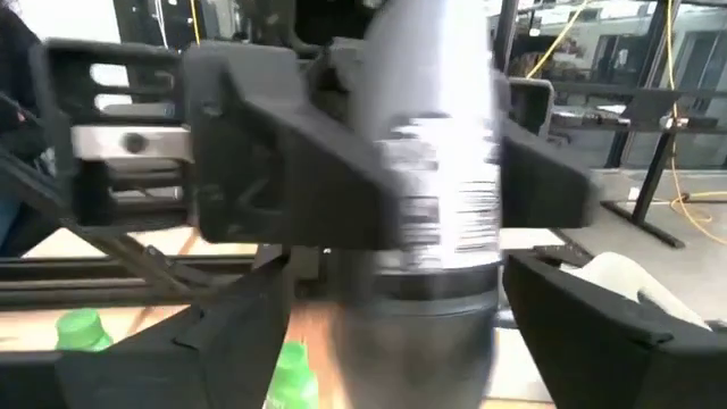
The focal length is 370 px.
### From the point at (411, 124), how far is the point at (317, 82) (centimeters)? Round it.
Approx. 7 centimeters

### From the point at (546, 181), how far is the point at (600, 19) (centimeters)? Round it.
Approx. 365 centimeters

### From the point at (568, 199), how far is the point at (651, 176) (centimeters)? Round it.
Approx. 339 centimeters

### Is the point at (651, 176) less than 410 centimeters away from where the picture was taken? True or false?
True

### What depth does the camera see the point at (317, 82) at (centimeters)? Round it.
Approx. 14 centimeters

